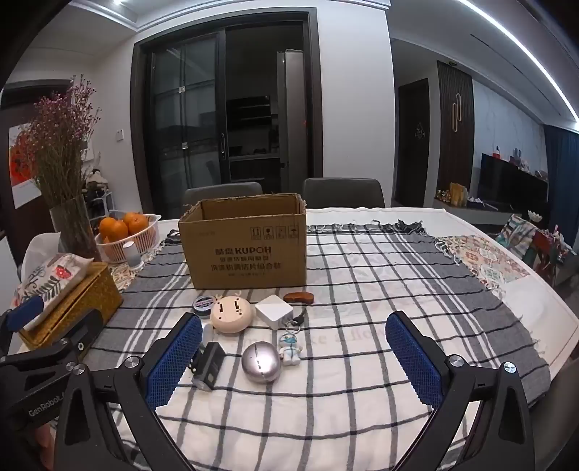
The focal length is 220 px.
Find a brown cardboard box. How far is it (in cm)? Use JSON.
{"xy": [250, 241], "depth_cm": 38.1}
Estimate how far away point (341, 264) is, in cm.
50.6
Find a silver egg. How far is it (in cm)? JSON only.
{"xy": [260, 358], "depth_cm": 25.9}
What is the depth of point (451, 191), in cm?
225.1
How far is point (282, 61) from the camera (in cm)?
137.1
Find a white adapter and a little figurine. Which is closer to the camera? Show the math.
White adapter: at (274, 311), depth ≈ 34.7 cm
Little figurine: at (290, 350), depth ≈ 28.3 cm
Comparison: 28.3 < 34.7
Answer: little figurine
